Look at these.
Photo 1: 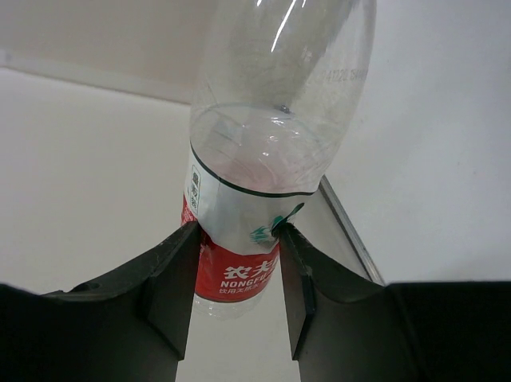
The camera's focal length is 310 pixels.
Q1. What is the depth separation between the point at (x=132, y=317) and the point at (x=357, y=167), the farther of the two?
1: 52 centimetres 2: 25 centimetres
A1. 1

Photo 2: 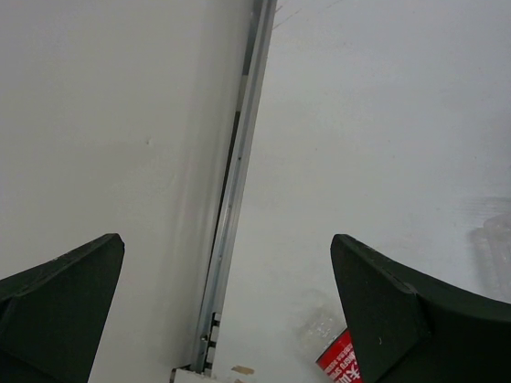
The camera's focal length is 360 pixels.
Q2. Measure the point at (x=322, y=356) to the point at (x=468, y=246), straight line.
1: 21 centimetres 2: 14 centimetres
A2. 1

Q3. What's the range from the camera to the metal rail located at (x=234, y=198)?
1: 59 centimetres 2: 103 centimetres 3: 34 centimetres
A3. 1

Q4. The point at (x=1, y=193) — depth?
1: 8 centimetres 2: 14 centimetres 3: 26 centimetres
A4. 3

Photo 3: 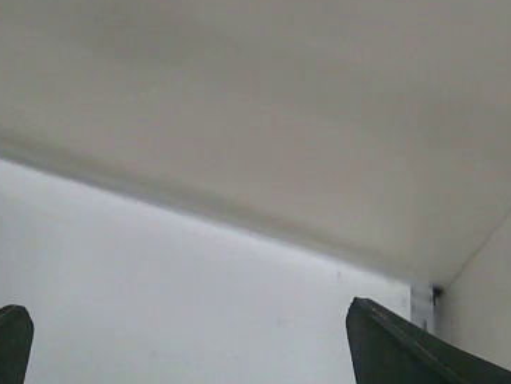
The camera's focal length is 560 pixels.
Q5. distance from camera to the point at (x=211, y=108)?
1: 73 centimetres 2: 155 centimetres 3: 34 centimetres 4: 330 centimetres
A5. 1

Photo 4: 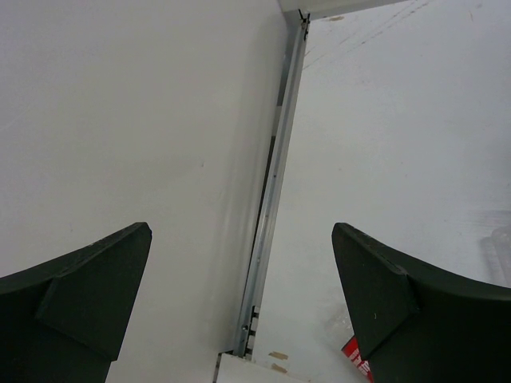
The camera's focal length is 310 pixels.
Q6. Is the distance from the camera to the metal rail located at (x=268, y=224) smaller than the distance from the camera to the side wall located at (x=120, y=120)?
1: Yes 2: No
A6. 2

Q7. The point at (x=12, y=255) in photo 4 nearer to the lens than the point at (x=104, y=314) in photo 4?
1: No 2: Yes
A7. 1

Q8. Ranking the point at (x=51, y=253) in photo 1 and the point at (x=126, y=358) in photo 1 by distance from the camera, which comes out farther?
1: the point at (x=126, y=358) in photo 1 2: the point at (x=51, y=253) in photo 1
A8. 2

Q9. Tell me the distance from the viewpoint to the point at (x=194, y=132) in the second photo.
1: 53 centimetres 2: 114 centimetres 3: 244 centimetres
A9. 1

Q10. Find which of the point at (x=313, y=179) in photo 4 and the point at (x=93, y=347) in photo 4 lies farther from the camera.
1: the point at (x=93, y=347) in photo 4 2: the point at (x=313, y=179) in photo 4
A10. 2

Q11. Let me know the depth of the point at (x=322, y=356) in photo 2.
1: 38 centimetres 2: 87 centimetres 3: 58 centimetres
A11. 1

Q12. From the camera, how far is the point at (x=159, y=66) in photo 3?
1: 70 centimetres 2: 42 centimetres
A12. 1

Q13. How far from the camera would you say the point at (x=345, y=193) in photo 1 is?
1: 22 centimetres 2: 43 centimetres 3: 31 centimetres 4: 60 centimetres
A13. 4

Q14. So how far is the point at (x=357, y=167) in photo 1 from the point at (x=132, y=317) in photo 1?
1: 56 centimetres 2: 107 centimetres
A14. 1

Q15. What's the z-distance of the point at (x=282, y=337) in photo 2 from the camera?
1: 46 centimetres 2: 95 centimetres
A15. 1

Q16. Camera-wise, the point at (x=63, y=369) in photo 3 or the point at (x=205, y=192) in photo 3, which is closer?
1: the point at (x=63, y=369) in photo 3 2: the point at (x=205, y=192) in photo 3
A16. 1

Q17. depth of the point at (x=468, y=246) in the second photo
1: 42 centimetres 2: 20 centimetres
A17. 1

